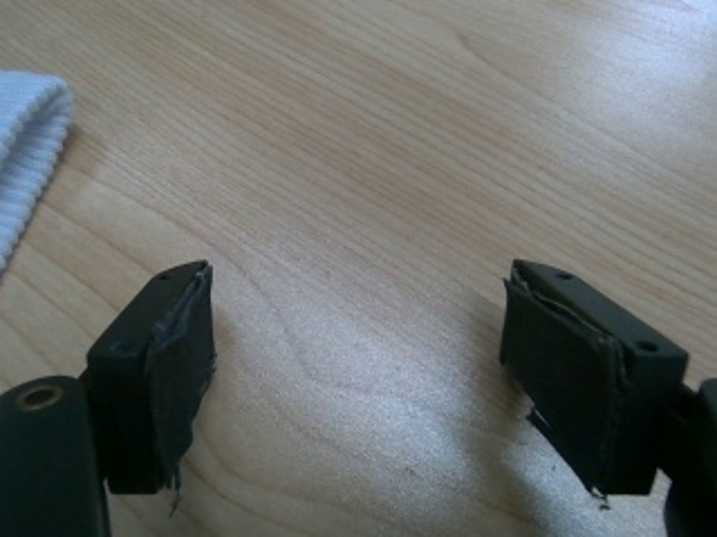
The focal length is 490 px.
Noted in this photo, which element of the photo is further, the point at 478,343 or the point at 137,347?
the point at 478,343

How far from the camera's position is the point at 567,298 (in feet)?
0.251

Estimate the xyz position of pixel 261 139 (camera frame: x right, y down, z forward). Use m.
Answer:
(-0.027, -0.035, 0.130)

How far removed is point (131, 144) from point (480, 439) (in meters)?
0.113

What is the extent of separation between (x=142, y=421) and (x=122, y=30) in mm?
133

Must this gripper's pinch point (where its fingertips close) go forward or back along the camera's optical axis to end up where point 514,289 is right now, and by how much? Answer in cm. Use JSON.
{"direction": "back", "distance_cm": 2.5}

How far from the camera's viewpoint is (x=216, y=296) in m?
0.111

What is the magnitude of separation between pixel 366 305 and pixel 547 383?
0.146 ft

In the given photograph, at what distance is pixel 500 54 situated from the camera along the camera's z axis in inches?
5.84

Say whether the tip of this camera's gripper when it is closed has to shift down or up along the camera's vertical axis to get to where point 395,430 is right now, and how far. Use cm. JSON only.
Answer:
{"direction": "down", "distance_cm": 2.7}

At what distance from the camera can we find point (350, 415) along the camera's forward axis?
10.2 centimetres

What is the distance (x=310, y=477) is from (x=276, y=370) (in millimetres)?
23

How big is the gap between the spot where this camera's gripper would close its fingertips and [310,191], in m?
0.031

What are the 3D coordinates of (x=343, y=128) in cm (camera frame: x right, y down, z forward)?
(-0.4, -3.8, 13.3)

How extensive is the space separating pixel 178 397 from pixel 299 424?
0.117 ft

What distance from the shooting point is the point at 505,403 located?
4.16 inches

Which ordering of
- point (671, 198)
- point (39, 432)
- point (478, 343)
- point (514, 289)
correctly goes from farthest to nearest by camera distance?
1. point (671, 198)
2. point (478, 343)
3. point (514, 289)
4. point (39, 432)

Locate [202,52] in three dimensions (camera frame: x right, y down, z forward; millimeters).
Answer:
(-47, -65, 142)

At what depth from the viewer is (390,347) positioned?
0.357ft

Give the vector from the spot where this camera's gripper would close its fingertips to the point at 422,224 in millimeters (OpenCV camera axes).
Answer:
(16, -17, 10)

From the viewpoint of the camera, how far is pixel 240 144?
0.129 metres

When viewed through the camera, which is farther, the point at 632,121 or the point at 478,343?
the point at 632,121

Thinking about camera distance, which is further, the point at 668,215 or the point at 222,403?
the point at 668,215

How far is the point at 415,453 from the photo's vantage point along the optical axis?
0.100 metres

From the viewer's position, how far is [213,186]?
0.123 meters

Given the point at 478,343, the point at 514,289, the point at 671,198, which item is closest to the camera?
the point at 514,289

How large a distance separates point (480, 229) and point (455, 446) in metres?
0.052
